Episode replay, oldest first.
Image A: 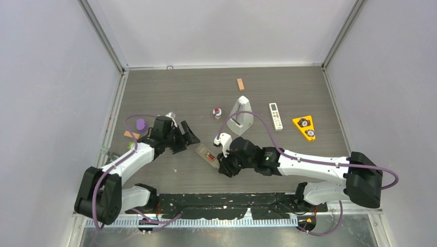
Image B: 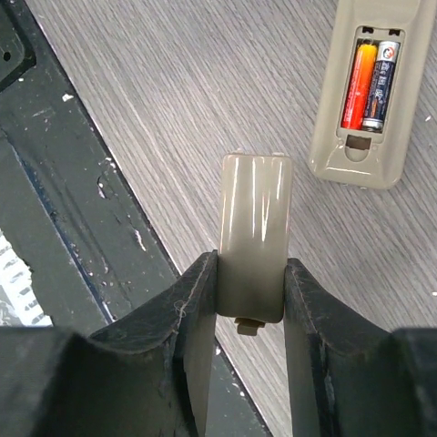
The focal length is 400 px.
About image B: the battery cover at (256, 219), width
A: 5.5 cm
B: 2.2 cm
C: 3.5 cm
B
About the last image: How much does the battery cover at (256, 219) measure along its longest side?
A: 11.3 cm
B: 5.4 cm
B
